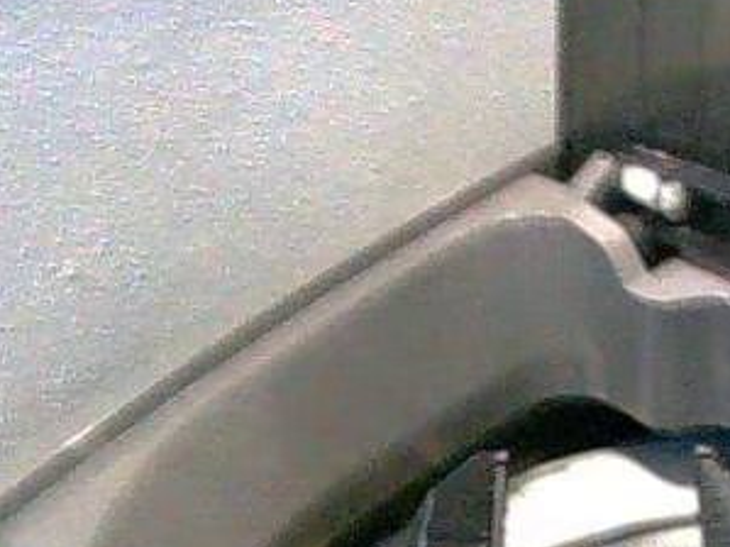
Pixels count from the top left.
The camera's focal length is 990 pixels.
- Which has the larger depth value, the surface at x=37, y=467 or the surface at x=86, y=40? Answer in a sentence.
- As for the surface at x=37, y=467 and the surface at x=86, y=40, the farther away is the surface at x=86, y=40.
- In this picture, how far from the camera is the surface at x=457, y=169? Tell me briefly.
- The surface at x=457, y=169 sits 54.3cm from the camera.
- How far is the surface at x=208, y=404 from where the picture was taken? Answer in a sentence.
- The estimated depth of the surface at x=208, y=404 from the camera is 32.3cm.
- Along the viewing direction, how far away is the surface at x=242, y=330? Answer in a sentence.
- The estimated depth of the surface at x=242, y=330 from the camera is 33.8cm.
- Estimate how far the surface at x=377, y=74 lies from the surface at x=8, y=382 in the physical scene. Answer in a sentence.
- The direct distance between the surface at x=8, y=382 and the surface at x=377, y=74 works out to 22.2cm.
